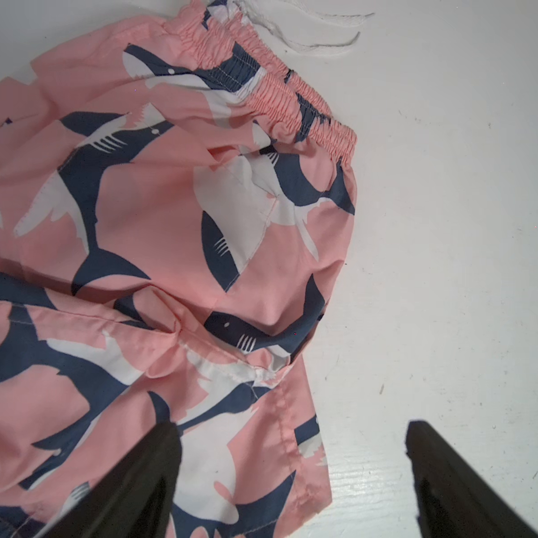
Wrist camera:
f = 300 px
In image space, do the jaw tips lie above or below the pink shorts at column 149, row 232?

The jaw tips appear below the pink shorts at column 149, row 232 in the image.

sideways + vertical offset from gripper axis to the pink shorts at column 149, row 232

The gripper should go 8.6 cm left and 2.4 cm up.

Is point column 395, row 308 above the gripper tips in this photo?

Yes.

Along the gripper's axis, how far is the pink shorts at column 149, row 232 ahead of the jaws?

About 10.4 cm.

